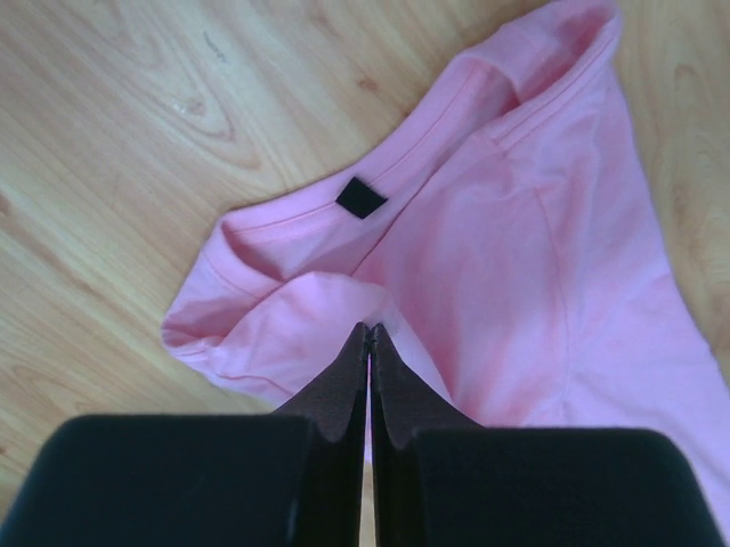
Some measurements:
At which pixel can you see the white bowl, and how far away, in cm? Can't see any white bowl.
How far away does the spot at [353, 253] sit from the point where this was shot? 23.4 cm.
Point to a black tag, then give the depth in cm. [362, 197], 21.8 cm
